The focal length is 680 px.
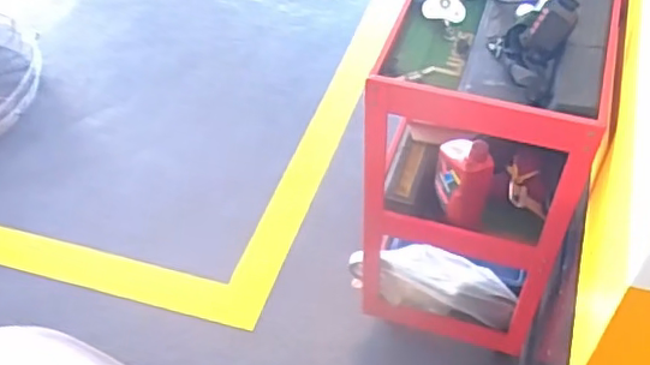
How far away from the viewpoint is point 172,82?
6.986 ft

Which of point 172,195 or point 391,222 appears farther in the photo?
point 172,195

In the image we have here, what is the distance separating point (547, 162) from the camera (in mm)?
1230

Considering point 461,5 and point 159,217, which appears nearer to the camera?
point 461,5

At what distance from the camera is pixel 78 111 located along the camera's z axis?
2040 millimetres

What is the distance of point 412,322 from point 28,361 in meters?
1.187

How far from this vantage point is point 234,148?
1.969 m

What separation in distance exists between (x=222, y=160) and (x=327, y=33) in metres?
0.610

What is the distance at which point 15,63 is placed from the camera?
217.2cm

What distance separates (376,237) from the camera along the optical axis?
123.8 cm

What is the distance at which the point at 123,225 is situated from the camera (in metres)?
1.867

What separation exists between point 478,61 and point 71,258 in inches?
46.82

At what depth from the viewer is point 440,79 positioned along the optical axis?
1066 mm

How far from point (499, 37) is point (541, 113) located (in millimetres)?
189

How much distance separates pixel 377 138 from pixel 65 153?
1229 mm

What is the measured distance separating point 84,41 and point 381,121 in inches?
60.48

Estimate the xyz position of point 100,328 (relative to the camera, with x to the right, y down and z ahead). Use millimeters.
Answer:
(-536, 349, 1645)

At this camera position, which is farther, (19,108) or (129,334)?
(19,108)

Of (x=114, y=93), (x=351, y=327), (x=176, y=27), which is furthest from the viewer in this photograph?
(x=176, y=27)

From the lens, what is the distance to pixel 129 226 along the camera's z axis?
6.124ft

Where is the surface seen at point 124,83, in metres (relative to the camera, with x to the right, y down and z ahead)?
(-0.606, -0.298, 2.125)

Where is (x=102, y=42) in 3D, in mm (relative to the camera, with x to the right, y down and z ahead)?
(-710, -446, 2257)

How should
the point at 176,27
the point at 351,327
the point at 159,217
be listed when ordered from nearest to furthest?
the point at 351,327 → the point at 159,217 → the point at 176,27
